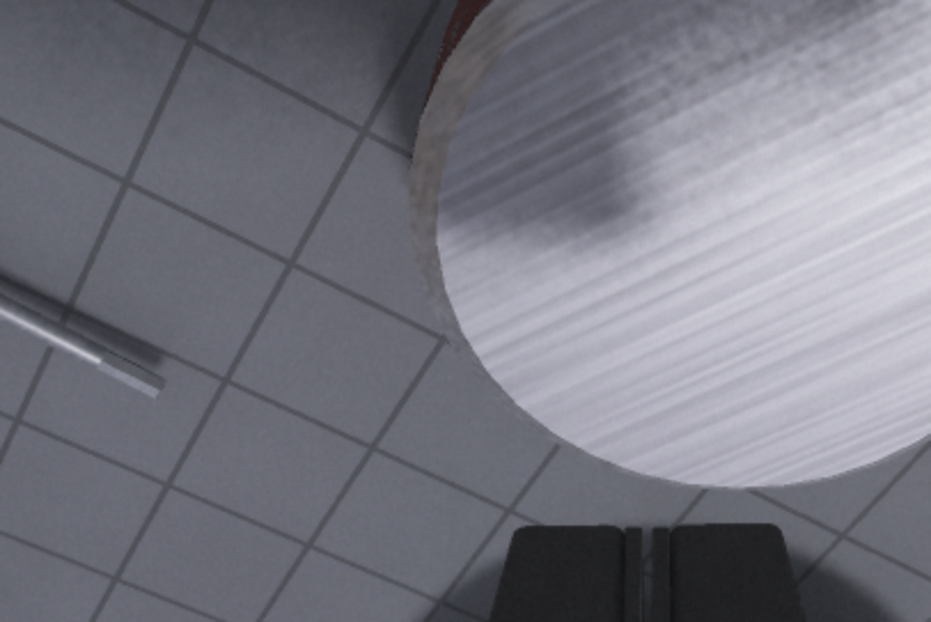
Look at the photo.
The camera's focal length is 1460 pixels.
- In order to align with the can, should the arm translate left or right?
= right
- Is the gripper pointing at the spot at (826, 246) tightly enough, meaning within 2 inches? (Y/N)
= Y
